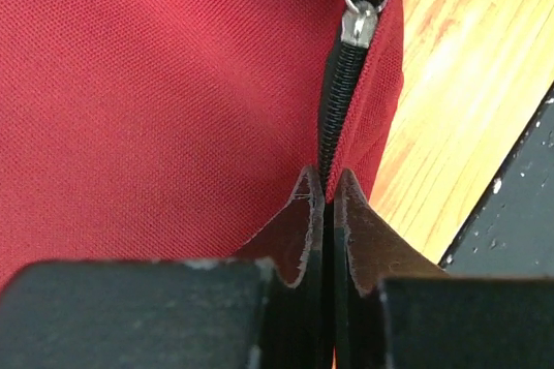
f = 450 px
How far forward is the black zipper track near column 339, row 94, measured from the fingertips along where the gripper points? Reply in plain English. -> Only counting the approach direction, the black zipper track near column 339, row 94 is forward of the fingertip plane by 1.0 cm.
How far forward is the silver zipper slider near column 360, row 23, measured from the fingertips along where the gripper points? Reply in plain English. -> Only counting the approach direction, the silver zipper slider near column 360, row 23 is forward of the fingertip plane by 2.3 cm.
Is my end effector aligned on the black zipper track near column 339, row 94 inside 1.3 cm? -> no
